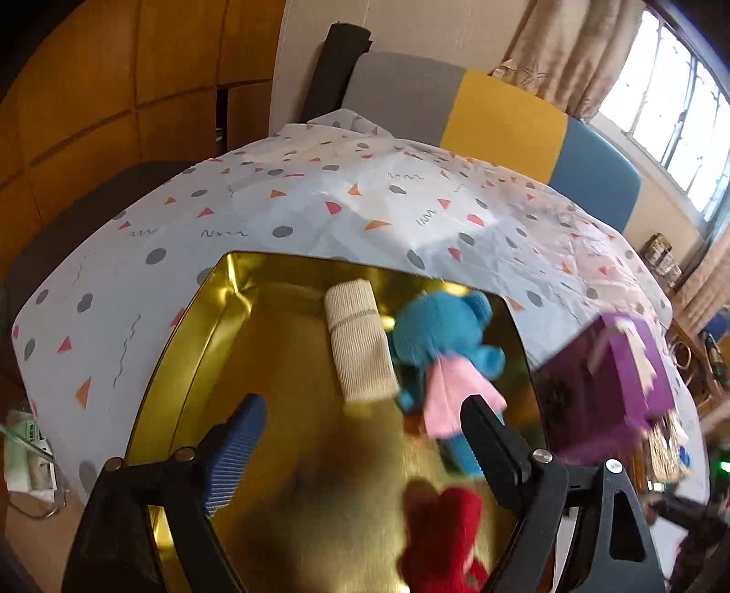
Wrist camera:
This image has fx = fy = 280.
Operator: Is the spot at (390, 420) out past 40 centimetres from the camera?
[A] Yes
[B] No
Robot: B
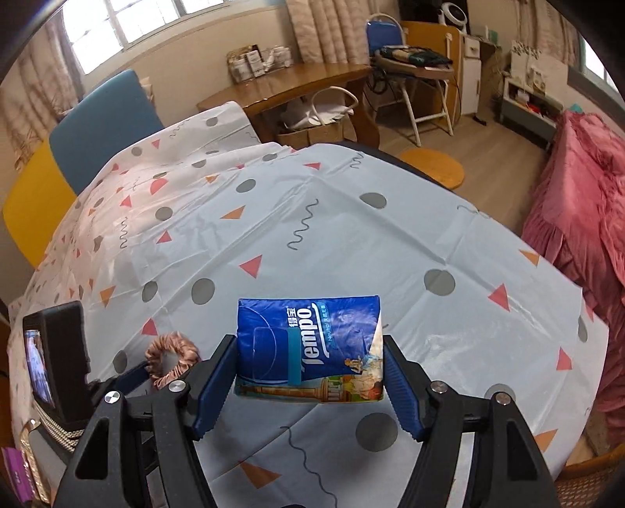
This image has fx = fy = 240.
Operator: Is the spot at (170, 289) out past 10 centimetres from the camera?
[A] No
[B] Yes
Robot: B
